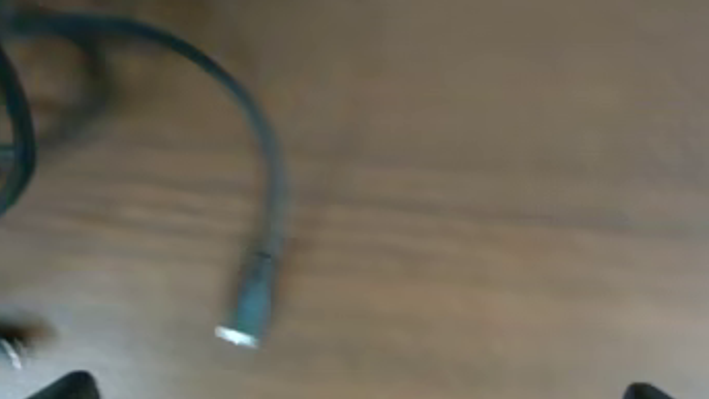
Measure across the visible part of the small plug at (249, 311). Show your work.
Physical size ≈ 4.4 cm
Opposite edges: (233, 344), (275, 261)
Apparent size = √((275 − 233)² + (344 − 261)²) = 93 px
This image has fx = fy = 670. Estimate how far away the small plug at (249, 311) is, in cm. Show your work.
Depth = focal length × physical size / apparent size = 670 × 4.4 / 93 = 31.7 cm
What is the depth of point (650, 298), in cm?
26.6
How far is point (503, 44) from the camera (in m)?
0.28
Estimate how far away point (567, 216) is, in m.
0.28
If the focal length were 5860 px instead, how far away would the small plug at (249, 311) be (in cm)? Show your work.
Depth = focal length × physical size / apparent size = 5860 × 4.4 / 93 = 277.2 cm
